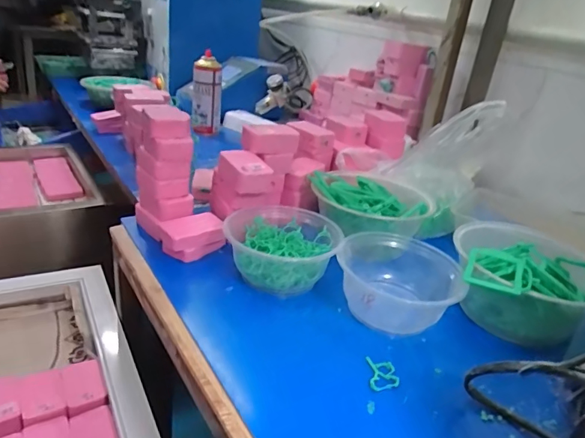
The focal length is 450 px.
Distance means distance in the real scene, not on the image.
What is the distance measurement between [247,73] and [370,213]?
74.1 centimetres

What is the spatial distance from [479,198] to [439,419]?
1.372ft

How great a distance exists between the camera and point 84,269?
753mm

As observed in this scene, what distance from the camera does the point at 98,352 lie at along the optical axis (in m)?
0.63

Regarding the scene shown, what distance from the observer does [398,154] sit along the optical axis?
2.386 ft

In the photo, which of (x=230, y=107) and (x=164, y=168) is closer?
(x=164, y=168)

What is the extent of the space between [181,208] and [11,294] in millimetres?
345

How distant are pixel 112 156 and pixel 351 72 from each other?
1.910 feet

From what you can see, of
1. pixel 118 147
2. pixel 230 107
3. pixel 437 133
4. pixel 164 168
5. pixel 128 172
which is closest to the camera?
pixel 164 168

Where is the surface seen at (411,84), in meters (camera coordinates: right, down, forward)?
(0.263, -0.299, 1.003)

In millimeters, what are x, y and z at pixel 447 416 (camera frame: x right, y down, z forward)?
(128, 163, 374)

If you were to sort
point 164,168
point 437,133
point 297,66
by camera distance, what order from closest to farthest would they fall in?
point 164,168 < point 437,133 < point 297,66

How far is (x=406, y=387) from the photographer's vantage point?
0.40 meters

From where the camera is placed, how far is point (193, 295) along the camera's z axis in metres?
0.51

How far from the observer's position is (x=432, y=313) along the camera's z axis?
0.45 m

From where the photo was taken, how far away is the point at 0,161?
1020mm

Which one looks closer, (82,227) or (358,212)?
(358,212)

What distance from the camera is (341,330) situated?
45.7 cm

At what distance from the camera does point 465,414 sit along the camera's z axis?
1.245 ft

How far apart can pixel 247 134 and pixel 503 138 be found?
50.1 cm

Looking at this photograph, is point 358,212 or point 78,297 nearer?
point 358,212

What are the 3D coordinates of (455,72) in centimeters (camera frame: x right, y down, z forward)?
(33.0, -29.7, 91.4)

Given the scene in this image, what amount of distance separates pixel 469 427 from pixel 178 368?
10.53 inches
